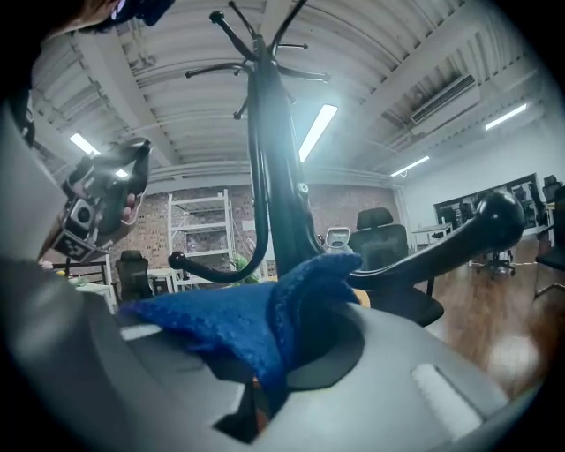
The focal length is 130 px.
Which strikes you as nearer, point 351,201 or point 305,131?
point 305,131

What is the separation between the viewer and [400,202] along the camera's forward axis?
12.725 feet

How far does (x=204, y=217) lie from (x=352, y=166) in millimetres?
4082

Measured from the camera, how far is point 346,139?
244.7 cm

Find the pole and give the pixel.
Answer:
(270, 177)

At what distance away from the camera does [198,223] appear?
240.8 centimetres

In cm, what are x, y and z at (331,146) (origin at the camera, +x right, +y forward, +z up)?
(104.9, 272.1, 172.4)

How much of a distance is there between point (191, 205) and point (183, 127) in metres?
1.337

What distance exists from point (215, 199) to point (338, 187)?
307.1cm

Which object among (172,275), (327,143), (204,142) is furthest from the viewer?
(327,143)

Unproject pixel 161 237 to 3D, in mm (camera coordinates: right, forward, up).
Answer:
(-2528, 2139, -292)

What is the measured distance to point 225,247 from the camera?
6.682 ft

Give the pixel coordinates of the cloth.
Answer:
(255, 319)

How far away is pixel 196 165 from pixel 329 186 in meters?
3.144

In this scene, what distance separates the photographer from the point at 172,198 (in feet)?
7.682

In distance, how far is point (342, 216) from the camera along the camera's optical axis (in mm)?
3390

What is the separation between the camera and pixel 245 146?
2.450m

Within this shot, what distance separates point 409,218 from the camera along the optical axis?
3.626m

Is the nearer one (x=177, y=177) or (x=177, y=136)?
(x=177, y=136)
